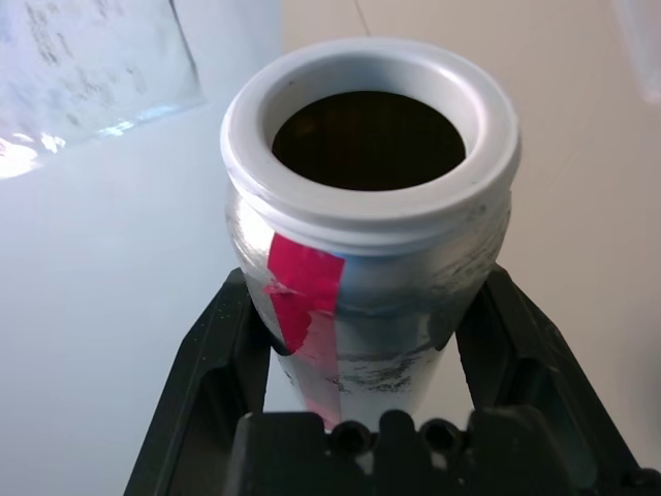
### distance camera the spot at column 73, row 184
44.4 centimetres.

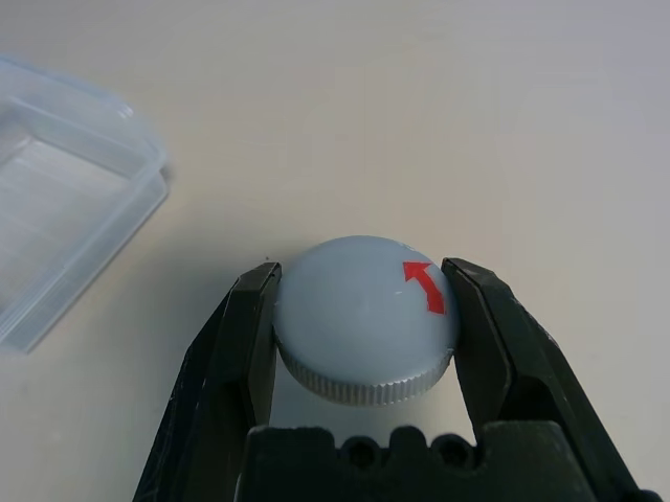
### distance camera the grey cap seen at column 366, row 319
10.3 centimetres.

